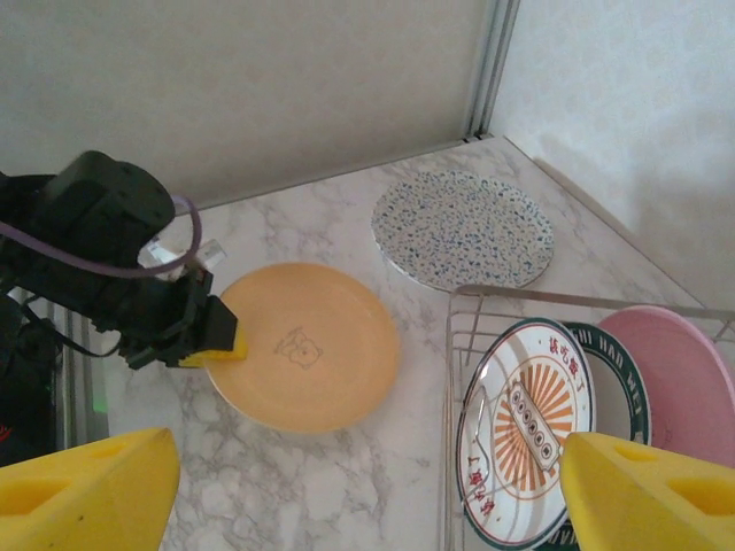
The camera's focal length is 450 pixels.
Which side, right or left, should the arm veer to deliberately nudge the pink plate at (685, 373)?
right
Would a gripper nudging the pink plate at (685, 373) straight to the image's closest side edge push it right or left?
right
